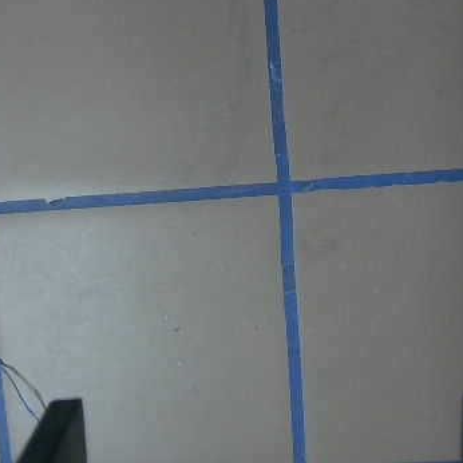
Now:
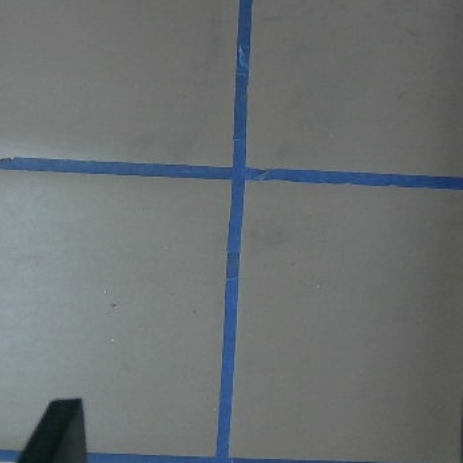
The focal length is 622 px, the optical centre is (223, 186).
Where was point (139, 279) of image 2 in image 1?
[199, 301]
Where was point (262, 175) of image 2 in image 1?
[308, 187]
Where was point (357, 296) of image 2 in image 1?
[418, 296]
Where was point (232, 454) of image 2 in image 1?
out of view
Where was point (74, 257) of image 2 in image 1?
[133, 287]
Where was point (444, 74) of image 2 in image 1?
out of view
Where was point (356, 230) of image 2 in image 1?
[409, 231]
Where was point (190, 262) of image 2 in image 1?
[246, 280]
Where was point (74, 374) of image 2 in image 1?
[146, 400]
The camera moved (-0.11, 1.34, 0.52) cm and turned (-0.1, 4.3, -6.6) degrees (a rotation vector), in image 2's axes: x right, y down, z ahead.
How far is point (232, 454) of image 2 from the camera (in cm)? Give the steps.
Same point in image 1: out of view, so can't triangulate
Depth by eye ~ 51.2 cm
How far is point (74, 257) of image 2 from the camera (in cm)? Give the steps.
Same point in image 1: (133, 287)
Lens distortion: small
With the camera's turn undone = (133, 287) rotated by (0.1, -4.3, 6.6) degrees = (74, 273)
Shift in y = 273 - 257 = 16 px
Pixels from centre = 273 - 186 = 87 px
Depth = (focal length * move down - pixels from centre * move ahead) / shift = (622 * 1.34 - 87 * 0.52) / 16 = (833.48 - 45.24) / 16 = 788.24 / 16 = 49.3 cm
